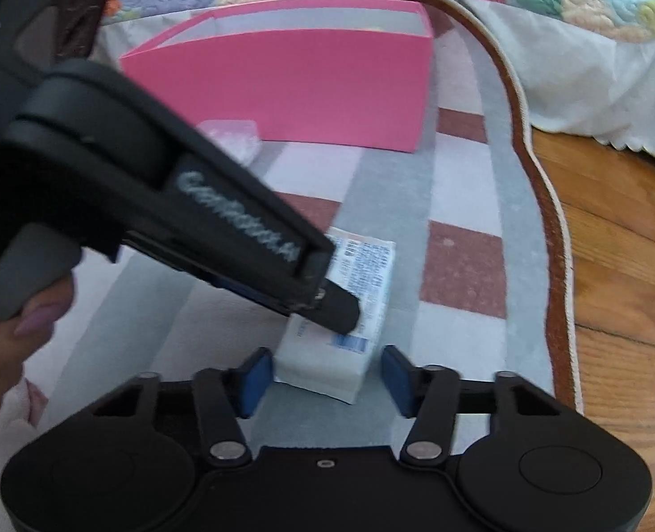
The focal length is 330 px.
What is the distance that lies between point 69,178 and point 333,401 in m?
0.144

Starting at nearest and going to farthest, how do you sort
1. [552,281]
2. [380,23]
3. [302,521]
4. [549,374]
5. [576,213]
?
[302,521], [549,374], [552,281], [576,213], [380,23]

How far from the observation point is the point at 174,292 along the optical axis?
19.2 centimetres

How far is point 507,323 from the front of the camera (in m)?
0.175

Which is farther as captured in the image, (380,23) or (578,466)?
(380,23)

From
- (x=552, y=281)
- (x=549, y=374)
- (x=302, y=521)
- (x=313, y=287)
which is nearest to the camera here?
(x=302, y=521)

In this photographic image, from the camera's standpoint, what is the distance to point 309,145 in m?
0.288

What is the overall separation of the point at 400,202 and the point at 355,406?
0.150 metres

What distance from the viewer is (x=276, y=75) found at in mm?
237

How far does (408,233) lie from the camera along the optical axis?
21.9 centimetres

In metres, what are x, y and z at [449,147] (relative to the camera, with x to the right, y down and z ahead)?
(0.116, -0.114, 0.288)

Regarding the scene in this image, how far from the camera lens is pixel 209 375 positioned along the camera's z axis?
86 mm

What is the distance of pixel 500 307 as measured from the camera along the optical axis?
18.1 centimetres

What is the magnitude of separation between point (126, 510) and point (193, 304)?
0.161 metres

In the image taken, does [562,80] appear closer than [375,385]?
No

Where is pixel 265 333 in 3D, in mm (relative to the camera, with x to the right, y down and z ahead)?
(-33, 36, 175)

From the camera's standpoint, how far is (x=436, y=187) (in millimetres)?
249

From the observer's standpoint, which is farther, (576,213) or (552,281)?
(576,213)

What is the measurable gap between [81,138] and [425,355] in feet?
0.556

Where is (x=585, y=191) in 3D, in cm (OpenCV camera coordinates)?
(27.2, -8.2, 26.6)

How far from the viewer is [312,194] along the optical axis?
0.244m

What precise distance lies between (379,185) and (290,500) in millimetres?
234

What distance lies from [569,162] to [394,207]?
0.833 ft
